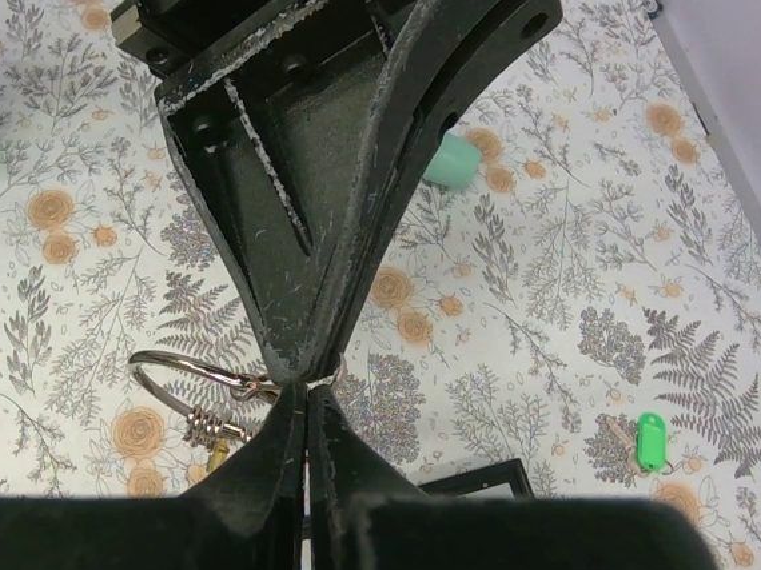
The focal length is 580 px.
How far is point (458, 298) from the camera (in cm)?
50.2
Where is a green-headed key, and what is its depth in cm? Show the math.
Position in the image: (650, 441)
Opposite edges: (650, 413), (650, 471)
Apparent span = 471 − 413 = 58 px
Actual span ≈ 4.8 cm
Distance = focal length × actual span / apparent span = 580 × 4.8 / 58 = 48.0 cm
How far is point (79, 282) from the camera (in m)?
0.481
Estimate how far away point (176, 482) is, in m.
0.433
